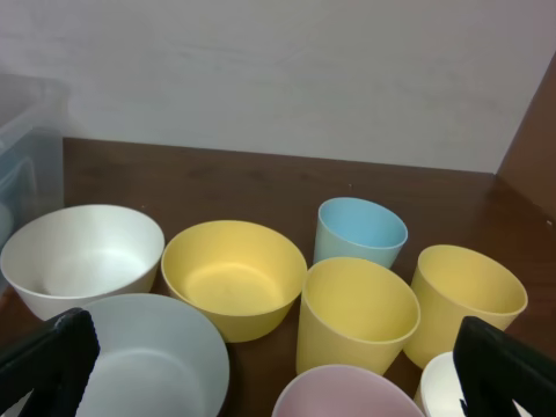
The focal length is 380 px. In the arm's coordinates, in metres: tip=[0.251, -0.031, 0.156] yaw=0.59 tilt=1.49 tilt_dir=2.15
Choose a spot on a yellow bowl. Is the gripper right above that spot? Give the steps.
Yellow bowl: at (233, 265)
Going straight down, the gripper lands: below the image
Gap right in the image: about -0.022 m
Gap up in the image: about 0.226 m
Image right, in the arm's axes = (cos(yaw), sin(yaw)) = (cos(0.59), sin(0.59)) = (0.831, 0.556)
Image up, in the arm's axes = (-sin(yaw), cos(yaw)) = (-0.556, 0.831)
Move = gap right * image right + gap up * image up = -0.022 * (0.831, 0.556) + 0.226 * (-0.556, 0.831) = (-0.144, 0.176) m
Target = tip + move = (0.251, -0.031) + (-0.144, 0.176) = (0.107, 0.145) m
Length of the move = sqrt((-0.144)^2 + 0.176^2) = 0.227 m
Lined up (within 0.02 m)? 0.227 >= 0.02, so no
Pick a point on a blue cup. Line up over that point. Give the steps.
Blue cup: at (361, 231)
Going straight down, the gripper lands: below the image
Gap right in the image: about 0.097 m
Gap up in the image: about 0.233 m
Image right, in the arm's axes = (cos(yaw), sin(yaw)) = (cos(0.59), sin(0.59)) = (0.831, 0.556)
Image up, in the arm's axes = (-sin(yaw), cos(yaw)) = (-0.556, 0.831)
Move = gap right * image right + gap up * image up = 0.097 * (0.831, 0.556) + 0.233 * (-0.556, 0.831) = (-0.049, 0.248) m
Target = tip + move = (0.251, -0.031) + (-0.049, 0.248) = (0.202, 0.217) m
Length of the move = sqrt((-0.049)^2 + 0.248^2) = 0.253 m
Lined up before moving (within 0.02 m)? 0.253 >= 0.02, so no
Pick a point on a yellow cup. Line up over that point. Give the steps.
Yellow cup: at (359, 313)
Going straight down, the gripper lands: below the image
Gap right in the image: about 0.079 m
Gap up in the image: about 0.142 m
Image right, in the arm's axes = (cos(yaw), sin(yaw)) = (cos(0.59), sin(0.59)) = (0.831, 0.556)
Image up, in the arm's axes = (-sin(yaw), cos(yaw)) = (-0.556, 0.831)
Move = gap right * image right + gap up * image up = 0.079 * (0.831, 0.556) + 0.142 * (-0.556, 0.831) = (-0.013, 0.162) m
Target = tip + move = (0.251, -0.031) + (-0.013, 0.162) = (0.238, 0.131) m
Length of the move = sqrt((-0.013)^2 + 0.162^2) = 0.163 m
Lined up before moving (within 0.02 m)? 0.163 >= 0.02, so no
